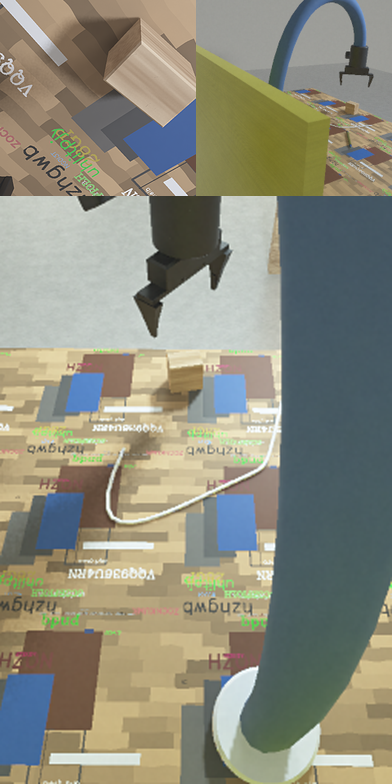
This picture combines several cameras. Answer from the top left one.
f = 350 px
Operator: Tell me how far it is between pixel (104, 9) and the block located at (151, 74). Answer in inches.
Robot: about 2.2 inches
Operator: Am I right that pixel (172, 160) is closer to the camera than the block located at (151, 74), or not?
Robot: no
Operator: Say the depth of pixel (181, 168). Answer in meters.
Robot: about 0.260 meters
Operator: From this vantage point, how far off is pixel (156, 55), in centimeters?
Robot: about 17.4 centimeters
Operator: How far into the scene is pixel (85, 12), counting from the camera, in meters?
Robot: about 0.212 meters
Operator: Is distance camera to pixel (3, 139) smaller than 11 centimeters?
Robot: no
